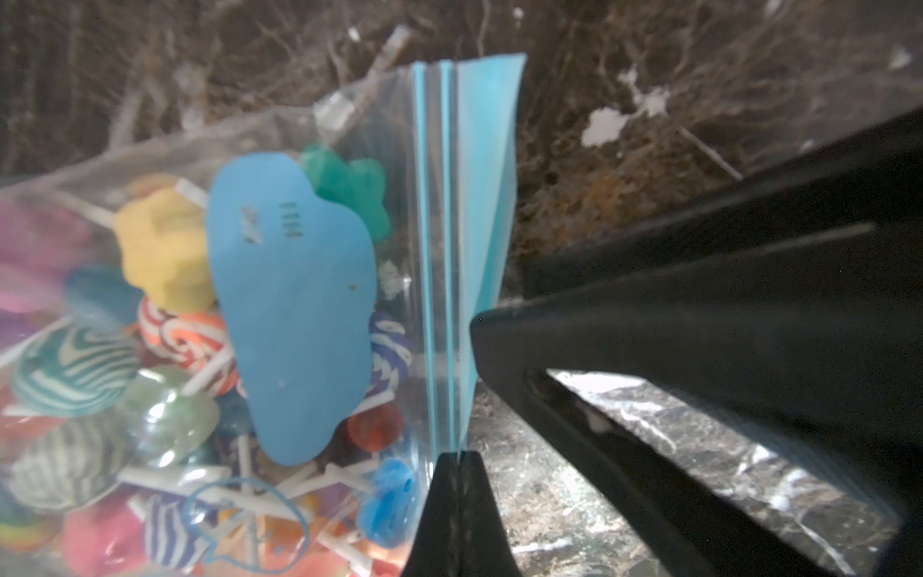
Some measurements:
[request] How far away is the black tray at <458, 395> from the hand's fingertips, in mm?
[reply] This image doesn't seem to have a black tray in it.
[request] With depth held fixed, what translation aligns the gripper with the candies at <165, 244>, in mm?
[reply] 59 mm to the left and 66 mm up should do it.
